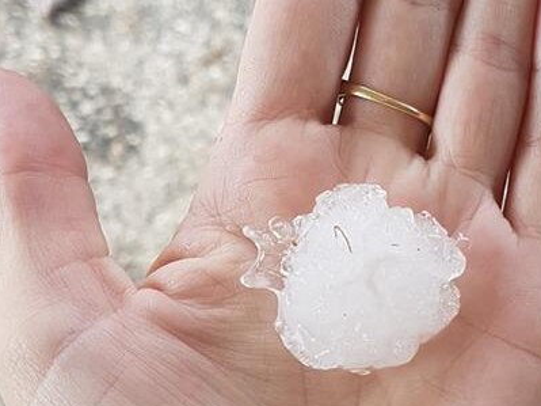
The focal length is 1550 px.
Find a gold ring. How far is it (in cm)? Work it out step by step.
Position in the image: (381, 101)
Edge pixels: (342, 87), (431, 118)
Apparent span = sqrt((431 - 342)**2 + (118 - 87)**2) = 94 px
Actual span ~ 2.0 cm
Distance = focal length * actual span / apparent span = 1550 * 2.0 / 94 = 33.0 cm
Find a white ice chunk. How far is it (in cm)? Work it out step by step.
Position in the image: (358, 279)
Edge pixels: (250, 270), (458, 292)
Apparent span = sqrt((458 - 250)**2 + (292 - 270)**2) = 209 px
Actual span ~ 4.0 cm
Distance = focal length * actual span / apparent span = 1550 * 4.0 / 209 = 29.7 cm
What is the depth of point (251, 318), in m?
0.291
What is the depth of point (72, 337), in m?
0.276
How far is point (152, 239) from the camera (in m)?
0.404
